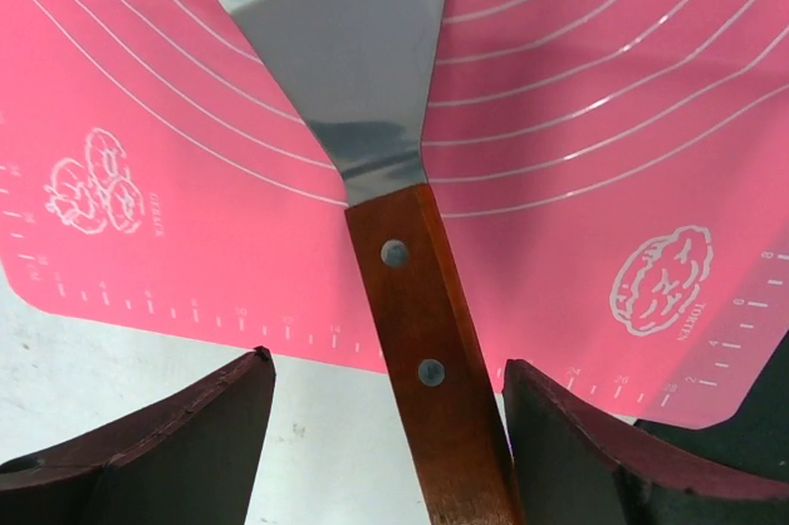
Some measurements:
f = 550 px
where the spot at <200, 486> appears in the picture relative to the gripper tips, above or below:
below
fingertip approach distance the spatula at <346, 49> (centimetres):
7
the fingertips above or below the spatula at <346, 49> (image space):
below
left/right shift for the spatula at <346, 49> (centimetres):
1 to the left
